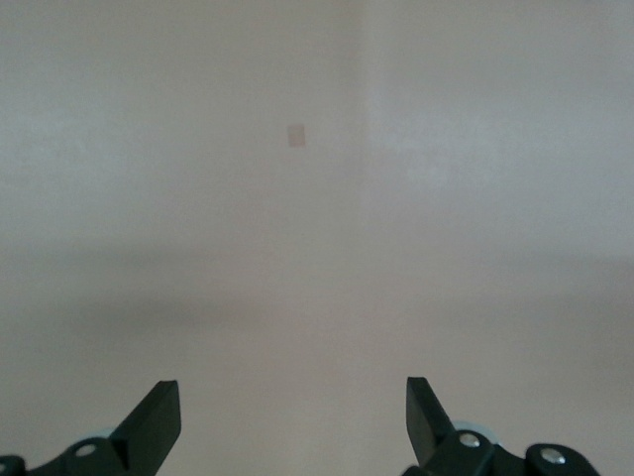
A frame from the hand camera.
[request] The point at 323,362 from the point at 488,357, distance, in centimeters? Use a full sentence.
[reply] Going straight from the point at 323,362 to the point at 488,357 covers 26.5 centimeters.
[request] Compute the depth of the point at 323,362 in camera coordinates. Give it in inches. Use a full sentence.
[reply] The point at 323,362 lies at roughly 23.2 inches from the camera.
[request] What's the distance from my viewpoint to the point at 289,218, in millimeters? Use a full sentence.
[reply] The depth of the point at 289,218 is 558 millimeters.
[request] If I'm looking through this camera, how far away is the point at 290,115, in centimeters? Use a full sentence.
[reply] The point at 290,115 is at a depth of 53.9 centimeters.
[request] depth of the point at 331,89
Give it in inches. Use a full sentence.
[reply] The camera is separated from the point at 331,89 by 21.2 inches.
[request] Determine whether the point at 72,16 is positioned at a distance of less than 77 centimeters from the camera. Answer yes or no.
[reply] yes
